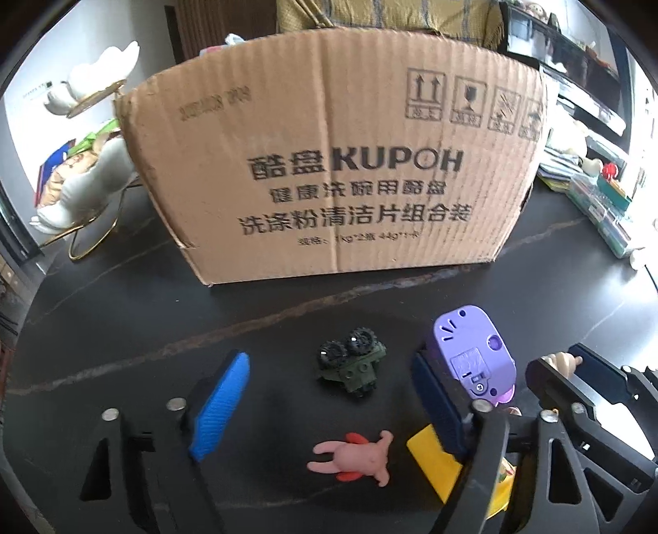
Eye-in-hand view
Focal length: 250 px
In this photo, of point (404, 269) and point (490, 354), the one closer to the camera is point (490, 354).
Point (203, 422) and point (397, 419) differ in depth, and the closer of them is point (203, 422).
The nearer to the camera, of point (319, 153) and point (126, 204), is point (319, 153).
Judging by eye, point (217, 105) is 8 cm from the camera.
